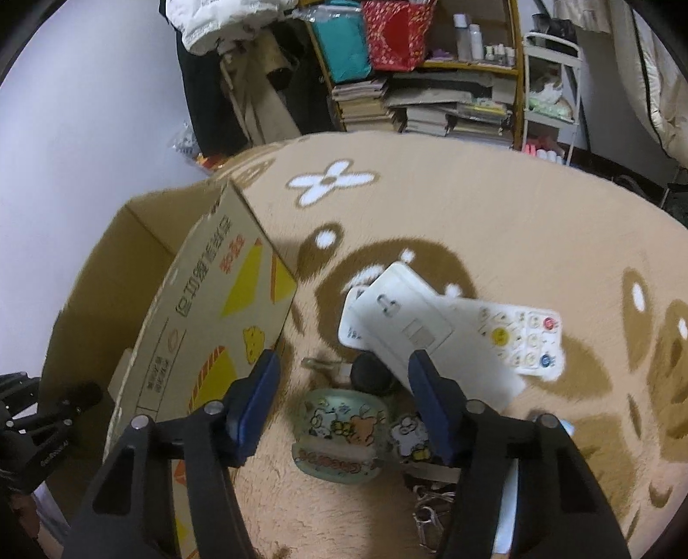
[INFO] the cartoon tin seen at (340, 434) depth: 12.4 cm
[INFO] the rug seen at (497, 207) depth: 21.3 cm
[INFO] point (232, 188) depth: 12.9 cm
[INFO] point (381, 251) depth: 21.1 cm
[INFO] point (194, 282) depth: 11.1 cm
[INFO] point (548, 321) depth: 12.9 cm
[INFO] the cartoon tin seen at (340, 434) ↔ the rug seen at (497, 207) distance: 22.6 cm
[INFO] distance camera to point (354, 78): 73.0 cm
